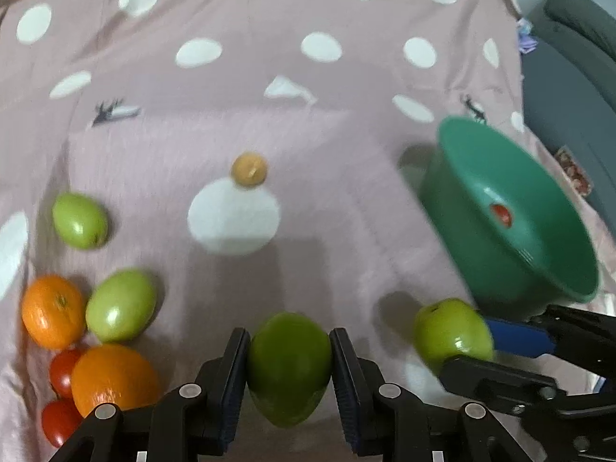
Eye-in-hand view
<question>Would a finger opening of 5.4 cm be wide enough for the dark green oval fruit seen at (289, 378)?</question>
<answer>Yes</answer>
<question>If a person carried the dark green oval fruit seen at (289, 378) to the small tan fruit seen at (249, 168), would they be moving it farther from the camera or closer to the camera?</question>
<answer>Farther</answer>
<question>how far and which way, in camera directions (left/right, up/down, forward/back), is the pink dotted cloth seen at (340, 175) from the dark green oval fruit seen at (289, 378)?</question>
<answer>Right: 4.1 cm / up: 10.9 cm / forward: 13.2 cm</answer>
